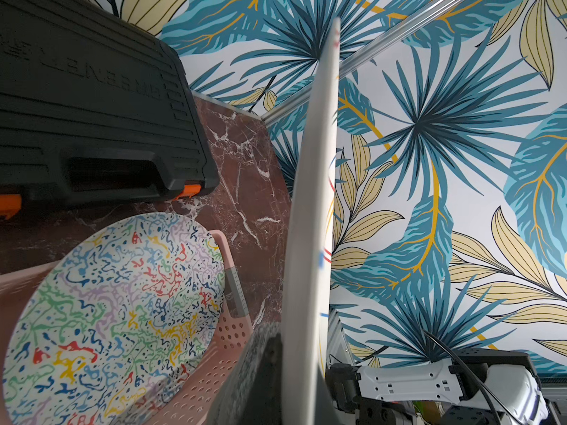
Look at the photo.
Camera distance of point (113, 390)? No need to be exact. 0.28 m
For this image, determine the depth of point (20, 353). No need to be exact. 0.20 m
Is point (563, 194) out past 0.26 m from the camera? Yep
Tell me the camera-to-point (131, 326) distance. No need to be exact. 0.29 m
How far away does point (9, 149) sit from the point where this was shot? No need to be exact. 0.22 m
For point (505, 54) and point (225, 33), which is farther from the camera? Point (505, 54)
